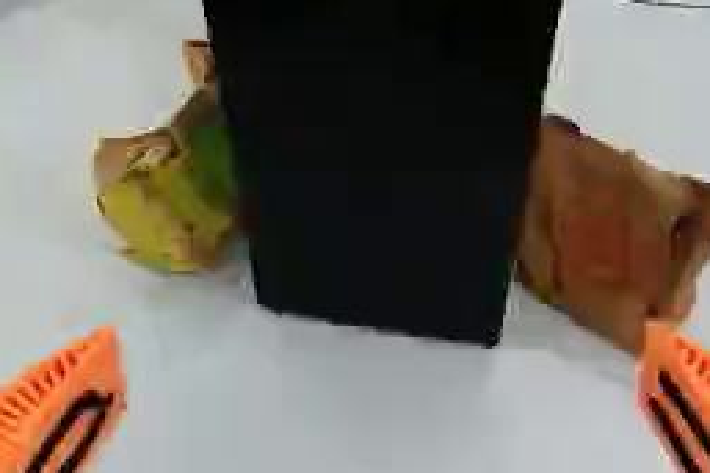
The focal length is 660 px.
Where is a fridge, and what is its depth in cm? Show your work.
Pixel: (385, 89)
Edges: (223, 83), (543, 102)
Size in pixels = √((543 - 223)² + (102 - 83)²) = 321 px
Physical size ≈ 43.6 cm
Depth = focal length × physical size / size in pixels = 660 × 43.6 / 321 = 89.6 cm
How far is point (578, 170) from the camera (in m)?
1.155
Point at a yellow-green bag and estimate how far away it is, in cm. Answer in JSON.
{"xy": [167, 186], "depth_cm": 124.2}
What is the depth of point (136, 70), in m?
1.910
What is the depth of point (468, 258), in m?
1.038
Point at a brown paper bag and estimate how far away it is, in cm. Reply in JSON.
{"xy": [625, 233], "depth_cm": 113.3}
